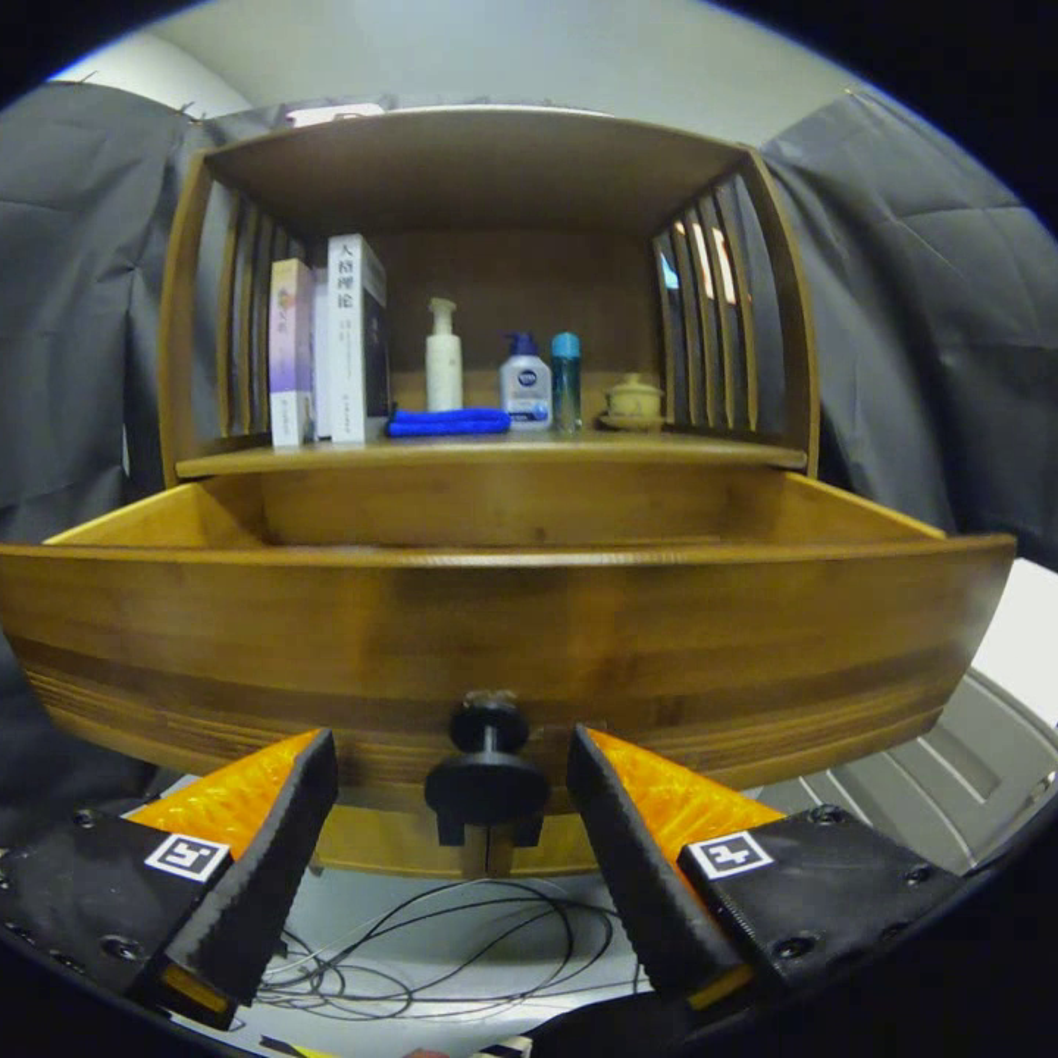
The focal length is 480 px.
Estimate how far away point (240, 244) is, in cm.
38.4
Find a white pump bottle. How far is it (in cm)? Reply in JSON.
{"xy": [444, 356], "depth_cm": 54.1}
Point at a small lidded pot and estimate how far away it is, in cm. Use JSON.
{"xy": [634, 401], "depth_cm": 55.4}
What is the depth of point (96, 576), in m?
0.146
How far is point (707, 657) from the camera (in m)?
0.138
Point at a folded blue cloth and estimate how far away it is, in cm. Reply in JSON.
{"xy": [450, 422], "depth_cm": 51.2}
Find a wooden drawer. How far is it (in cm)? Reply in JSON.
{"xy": [494, 632], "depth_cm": 13.9}
